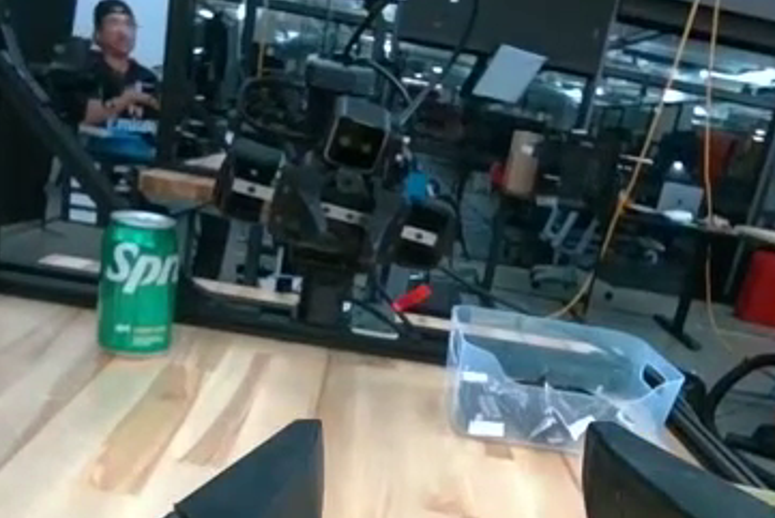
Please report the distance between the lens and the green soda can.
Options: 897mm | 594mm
594mm
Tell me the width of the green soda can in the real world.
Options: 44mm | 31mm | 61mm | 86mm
61mm
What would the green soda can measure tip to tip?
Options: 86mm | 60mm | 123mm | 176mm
123mm
